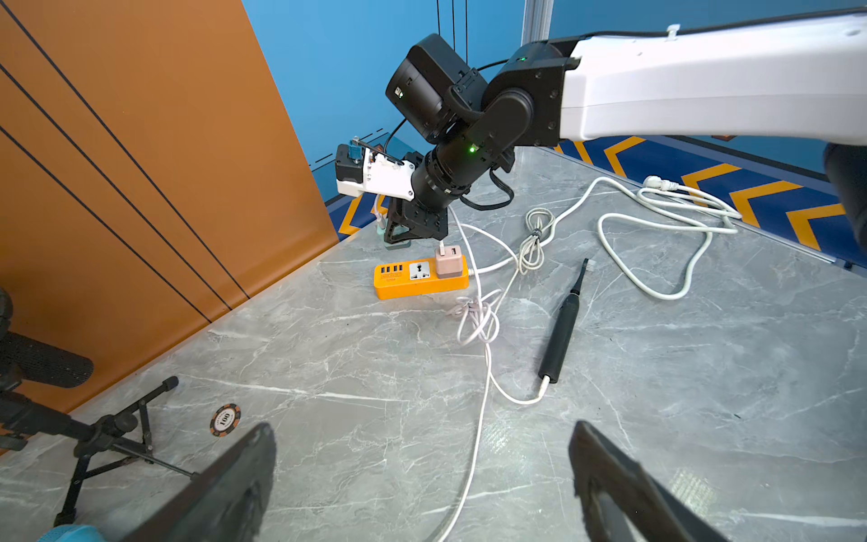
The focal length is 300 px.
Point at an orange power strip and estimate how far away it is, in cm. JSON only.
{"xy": [402, 279], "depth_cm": 50.4}
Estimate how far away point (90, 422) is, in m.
0.441
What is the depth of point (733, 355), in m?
0.396
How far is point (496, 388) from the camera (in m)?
0.406
